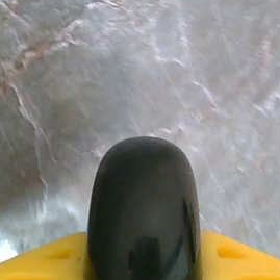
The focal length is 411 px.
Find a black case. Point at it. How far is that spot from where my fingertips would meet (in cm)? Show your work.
Where the fingertips would meet: at (141, 254), depth ≈ 9.4 cm
Black case: at (142, 238), depth ≈ 6.4 cm
Forward = object depth - fingertip depth = 6.4 - 9.4 = -3.0 cm
Right of the fingertips ≈ 0.0 cm
Down from the fingertips ≈ -1.3 cm
Straight-line distance = √(forward² + right² + down²) = √((-3.0)² + 0.0² + (-1.3)²) = 3.3 cm
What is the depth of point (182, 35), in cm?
15.1
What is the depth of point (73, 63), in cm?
11.6
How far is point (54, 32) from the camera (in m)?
0.11
